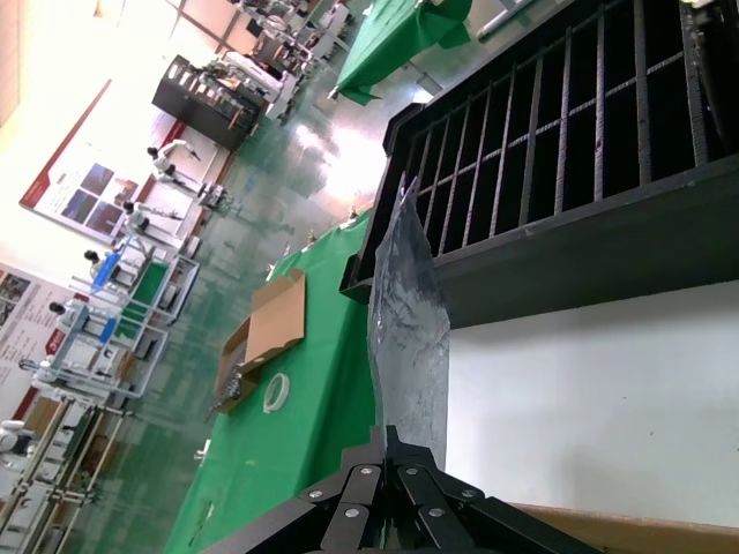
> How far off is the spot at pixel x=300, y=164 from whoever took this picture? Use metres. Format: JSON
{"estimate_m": 4.657}
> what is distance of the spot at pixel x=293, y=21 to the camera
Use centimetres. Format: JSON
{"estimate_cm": 488.8}
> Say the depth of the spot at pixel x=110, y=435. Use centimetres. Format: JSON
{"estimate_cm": 580.6}
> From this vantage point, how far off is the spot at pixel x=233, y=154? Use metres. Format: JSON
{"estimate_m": 7.829}
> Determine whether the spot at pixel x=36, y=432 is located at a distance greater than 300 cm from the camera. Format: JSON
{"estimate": true}
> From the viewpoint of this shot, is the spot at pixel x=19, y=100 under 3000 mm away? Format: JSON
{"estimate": false}
